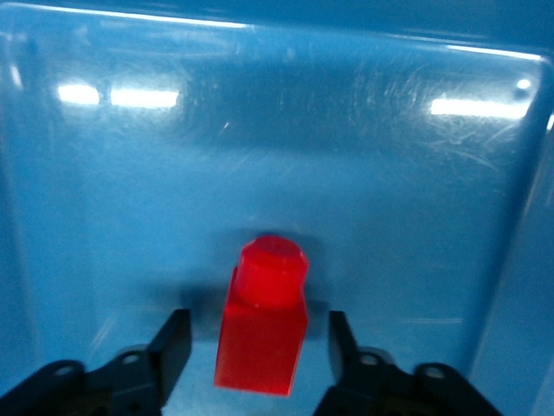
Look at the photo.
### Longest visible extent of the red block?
Somewhere around 0.060 m.

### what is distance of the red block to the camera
The camera is 0.120 m from the red block.

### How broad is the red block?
Around 0.030 m across.

